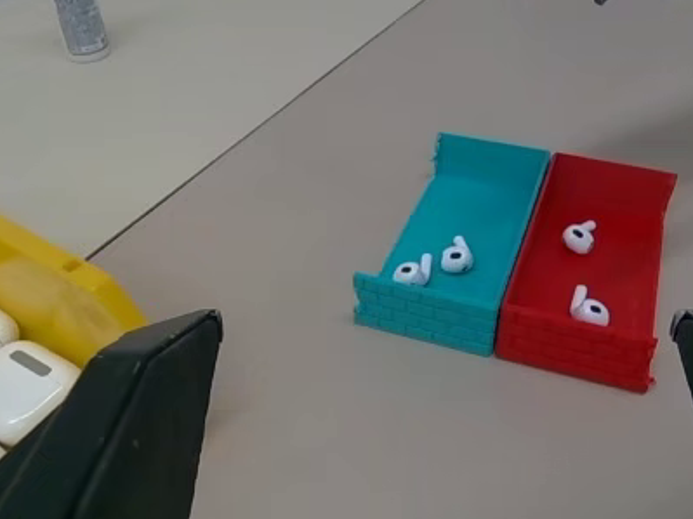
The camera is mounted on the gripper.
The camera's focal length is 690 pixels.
<question>If x were measured rightward from the left edge, which of the red tray located at (619,195) and the image centre would have the higher x, the object or the centre?
Options: the object | the centre</question>
<answer>the object</answer>
<question>If a printed copy of the photo were rotated by 180 degrees once, where would the red tray located at (619,195) be, right or left?
Options: left | right</question>
<answer>left</answer>
